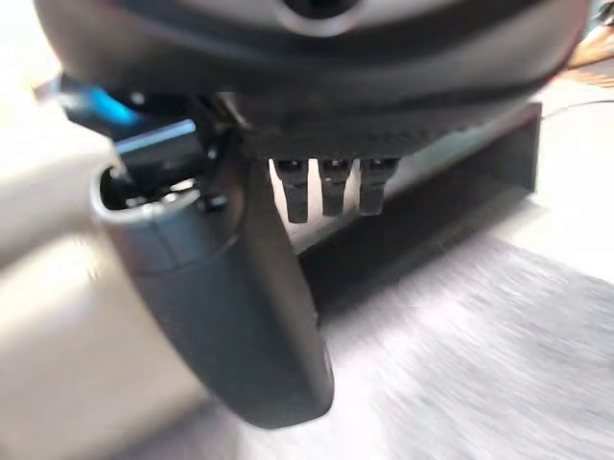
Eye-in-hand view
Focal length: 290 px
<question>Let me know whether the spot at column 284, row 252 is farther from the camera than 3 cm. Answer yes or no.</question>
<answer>Yes.</answer>
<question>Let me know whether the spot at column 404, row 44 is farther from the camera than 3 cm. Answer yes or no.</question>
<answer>Yes.</answer>
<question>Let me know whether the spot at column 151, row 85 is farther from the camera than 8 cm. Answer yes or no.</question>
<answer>No.</answer>
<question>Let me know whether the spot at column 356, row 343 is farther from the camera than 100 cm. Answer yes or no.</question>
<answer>No.</answer>
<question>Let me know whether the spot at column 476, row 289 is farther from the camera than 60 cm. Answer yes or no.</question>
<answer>No.</answer>
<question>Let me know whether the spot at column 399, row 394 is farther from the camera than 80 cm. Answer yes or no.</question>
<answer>No.</answer>
